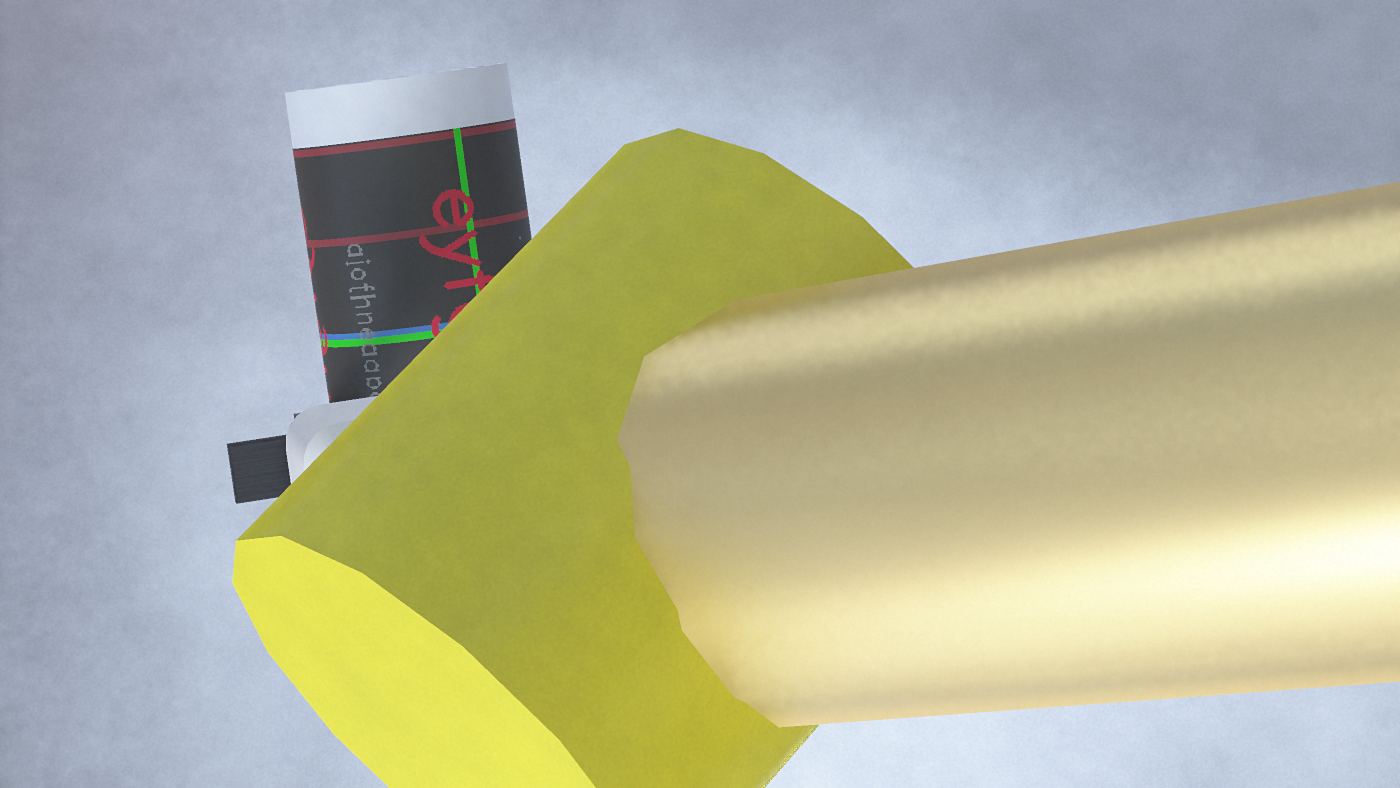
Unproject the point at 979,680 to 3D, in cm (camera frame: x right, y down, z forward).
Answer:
(4.7, 4.8, 61.5)

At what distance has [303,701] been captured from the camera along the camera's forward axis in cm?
118.6

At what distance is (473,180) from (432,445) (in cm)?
31.0

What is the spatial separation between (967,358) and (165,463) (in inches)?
26.55

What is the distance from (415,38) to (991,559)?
762 mm

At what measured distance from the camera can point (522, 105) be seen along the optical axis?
130.7 centimetres

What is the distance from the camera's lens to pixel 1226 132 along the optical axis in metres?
1.29

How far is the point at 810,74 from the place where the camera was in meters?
1.31

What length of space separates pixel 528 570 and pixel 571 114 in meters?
0.68

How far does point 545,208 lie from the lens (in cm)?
128.4

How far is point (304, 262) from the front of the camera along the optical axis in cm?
127.5

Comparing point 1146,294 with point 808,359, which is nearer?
point 1146,294

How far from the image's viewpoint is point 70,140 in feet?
4.29

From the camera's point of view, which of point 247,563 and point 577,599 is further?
point 247,563

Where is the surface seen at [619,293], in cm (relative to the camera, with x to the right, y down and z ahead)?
(-1.5, -1.8, 66.5)

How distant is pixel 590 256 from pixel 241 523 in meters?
0.57

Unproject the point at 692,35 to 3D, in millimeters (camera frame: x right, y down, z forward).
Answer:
(-3, -130, 1321)

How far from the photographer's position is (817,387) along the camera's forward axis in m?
0.62

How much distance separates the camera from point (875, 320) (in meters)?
0.62

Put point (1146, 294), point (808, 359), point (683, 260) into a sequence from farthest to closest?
point (683, 260), point (808, 359), point (1146, 294)

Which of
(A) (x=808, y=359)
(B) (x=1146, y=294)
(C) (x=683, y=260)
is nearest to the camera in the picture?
(B) (x=1146, y=294)

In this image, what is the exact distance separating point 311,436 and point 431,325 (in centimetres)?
12.5
